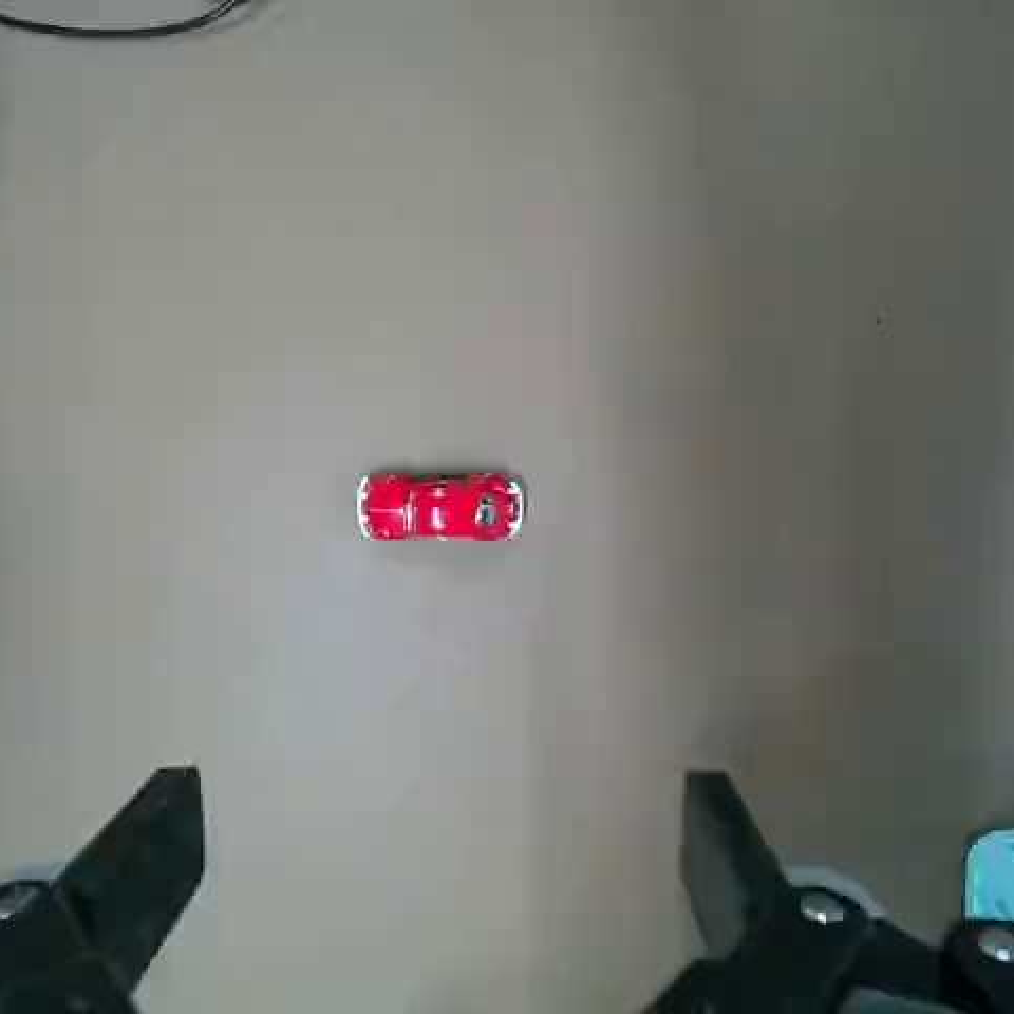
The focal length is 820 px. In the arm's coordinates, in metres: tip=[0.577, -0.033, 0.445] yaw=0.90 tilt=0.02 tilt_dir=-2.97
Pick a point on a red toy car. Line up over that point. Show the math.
Red toy car: pixel (480, 508)
Where the gripper would land: (500, 523)
Gap right in the image ≈ -0.014 m
Gap up in the image ≈ 0.012 m
Image right, in the arm's axes = (cos(yaw), sin(yaw)) = (cos(0.90), sin(0.90)) = (0.622, 0.783)
Image up, in the arm's axes = (-sin(yaw), cos(yaw)) = (-0.783, 0.622)
Move = gap right × image right + gap up × image up = -0.014 × (0.622, 0.783) + 0.012 × (-0.783, 0.622) = (-0.018, -0.003) m
Target = tip + move = (0.577, -0.033) + (-0.018, -0.003) = (0.559, -0.036) m
Length of the move = √((-0.018)² + (-0.003)²) = 0.018 m
Lined up to begin with (within 0.02 m)? 0.018 < 0.02, so yes
